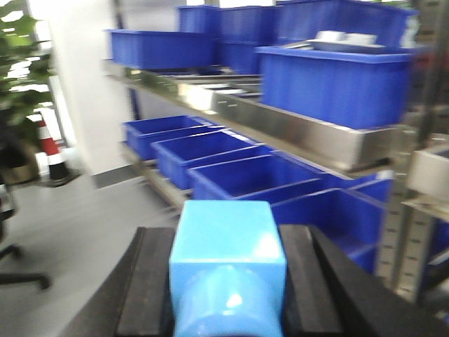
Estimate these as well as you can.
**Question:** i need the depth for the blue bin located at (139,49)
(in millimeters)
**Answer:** about 1693 millimeters

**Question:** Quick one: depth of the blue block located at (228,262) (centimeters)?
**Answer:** about 9.1 centimeters

